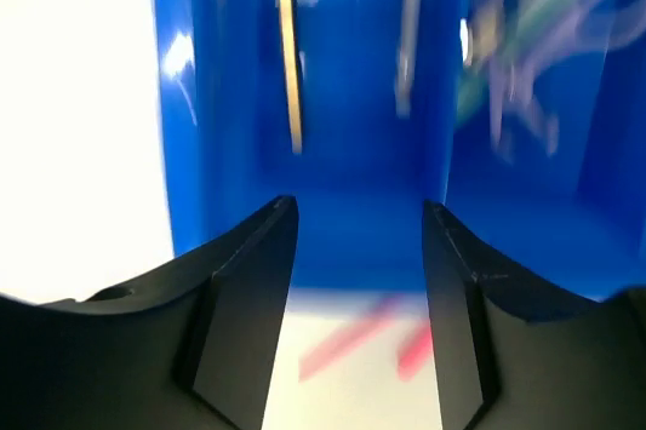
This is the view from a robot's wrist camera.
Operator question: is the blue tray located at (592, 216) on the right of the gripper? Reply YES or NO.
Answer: YES
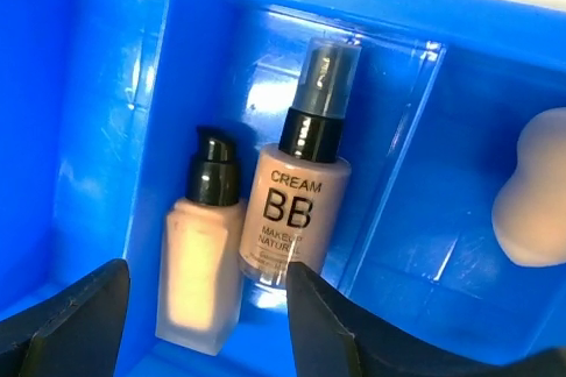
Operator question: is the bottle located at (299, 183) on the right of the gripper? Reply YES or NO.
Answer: YES
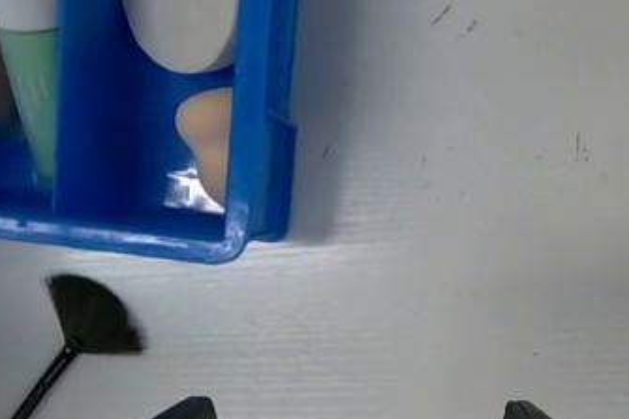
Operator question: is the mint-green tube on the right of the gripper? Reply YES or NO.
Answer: NO
